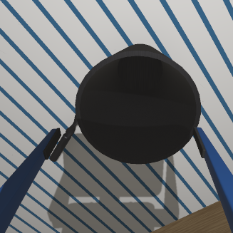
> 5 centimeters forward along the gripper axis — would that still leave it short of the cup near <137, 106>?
Yes
